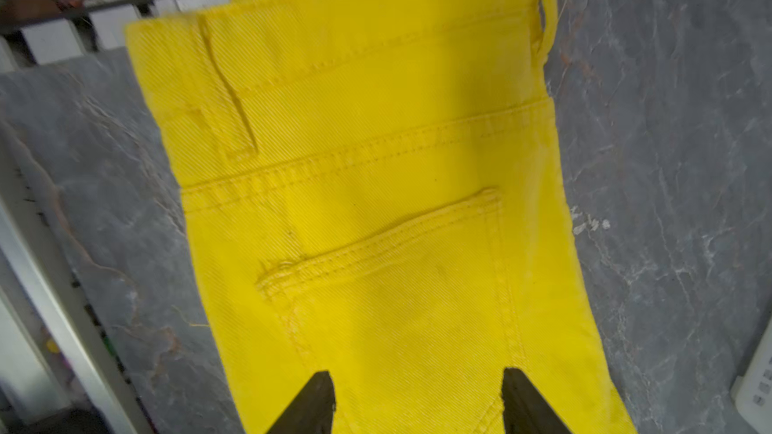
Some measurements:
The lateral correction needed for the trousers at (373, 189) is to the left.
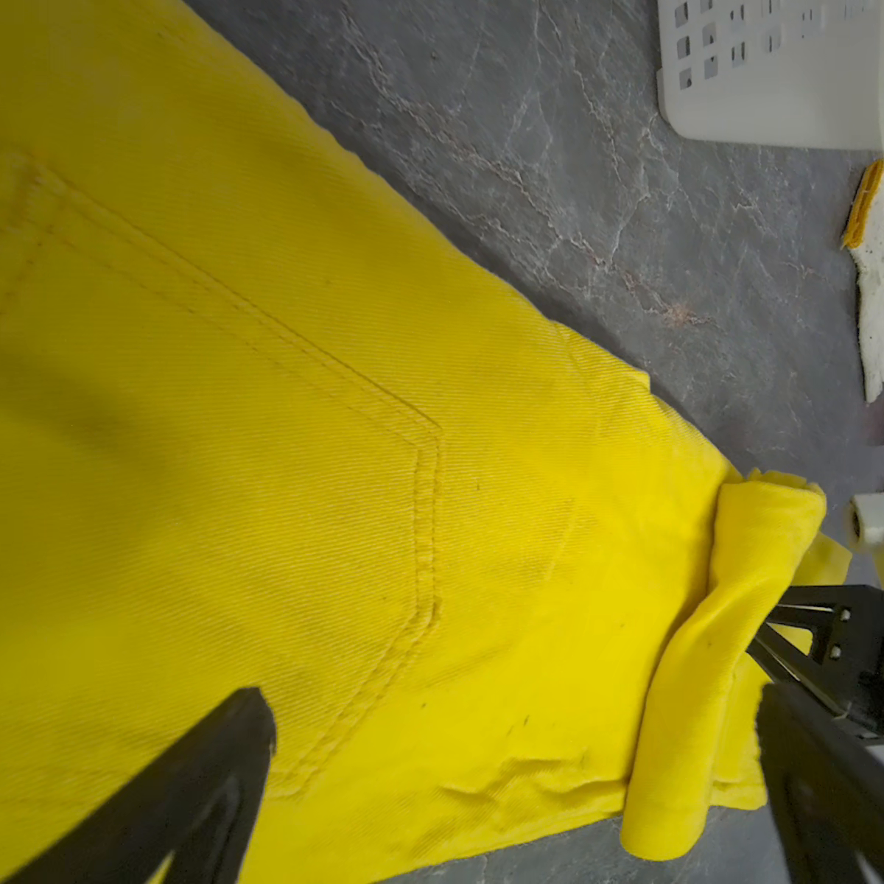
The lateral correction needed for the basket at (783, 115) is to the right.
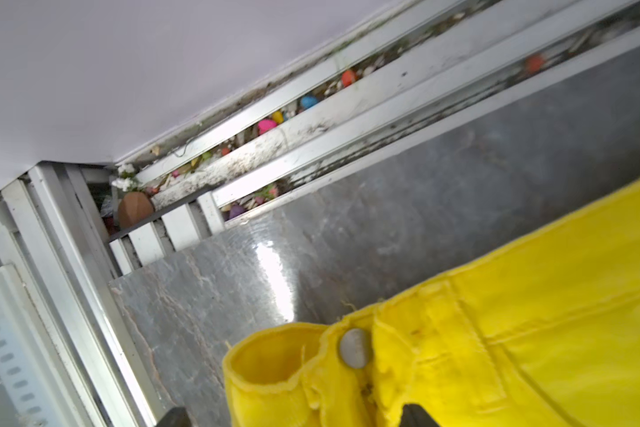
The lateral correction needed for the round metal button at (355, 347) is to the right.
